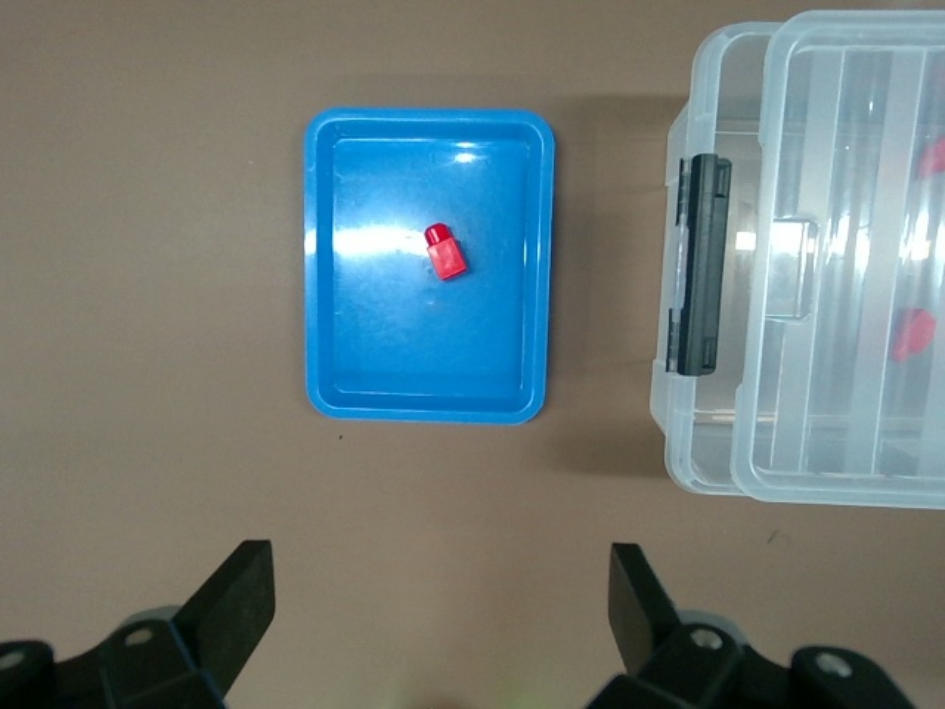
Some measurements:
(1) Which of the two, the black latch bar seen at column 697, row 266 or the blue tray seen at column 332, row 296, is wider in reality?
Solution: blue tray
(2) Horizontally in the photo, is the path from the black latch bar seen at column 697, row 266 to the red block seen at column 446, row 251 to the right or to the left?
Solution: left
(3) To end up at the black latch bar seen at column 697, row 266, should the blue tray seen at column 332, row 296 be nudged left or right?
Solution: right
